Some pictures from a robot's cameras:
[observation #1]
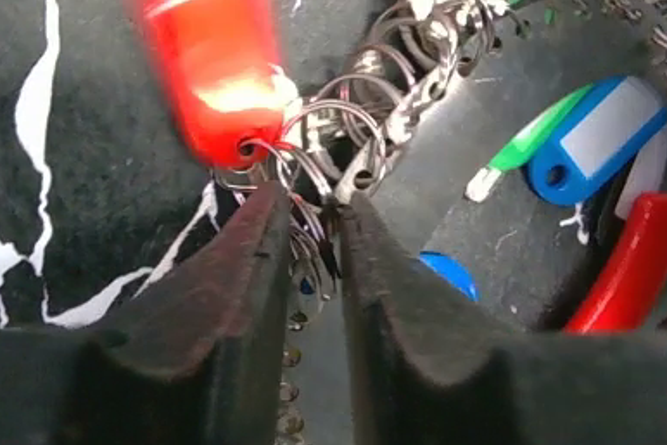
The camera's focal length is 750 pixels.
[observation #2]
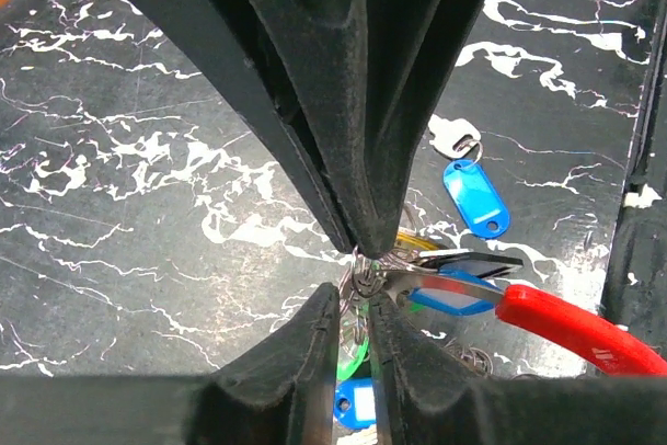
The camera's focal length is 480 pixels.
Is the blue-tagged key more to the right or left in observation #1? Right
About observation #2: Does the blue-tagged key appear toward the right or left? Right
